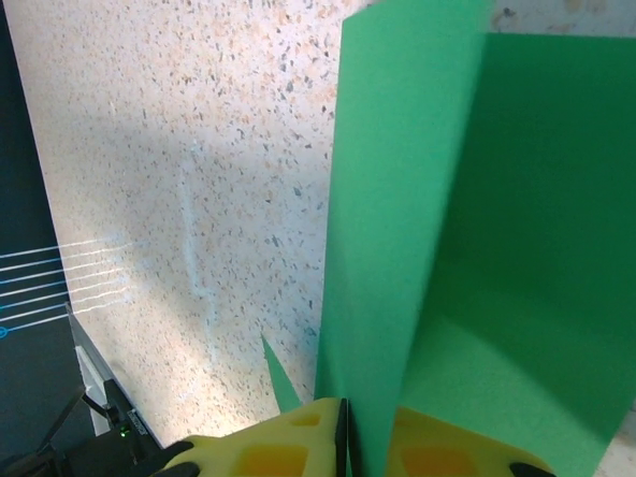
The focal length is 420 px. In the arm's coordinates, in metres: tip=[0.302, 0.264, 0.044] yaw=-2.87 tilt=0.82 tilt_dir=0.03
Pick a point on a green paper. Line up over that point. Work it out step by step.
Green paper: pixel (554, 301)
Where the gripper would land: (414, 379)
Gap right in the image ≈ 0.029 m
Gap up in the image ≈ 0.027 m
Image right, in the arm's axes = (cos(yaw), sin(yaw)) = (cos(-2.87), sin(-2.87)) = (-0.963, -0.268)
Image up, in the arm's axes = (-sin(yaw), cos(yaw)) = (0.268, -0.963)
Move = gap right × image right + gap up × image up = 0.029 × (-0.963, -0.268) + 0.027 × (0.268, -0.963) = (-0.021, -0.034) m
Goal = tip + move = (0.302, 0.264) + (-0.021, -0.034) = (0.281, 0.230) m
Length of the move = √((-0.021)² + (-0.034)²) = 0.040 m
Already lined up (within 0.02 m)? 0.040 ≥ 0.02, so no
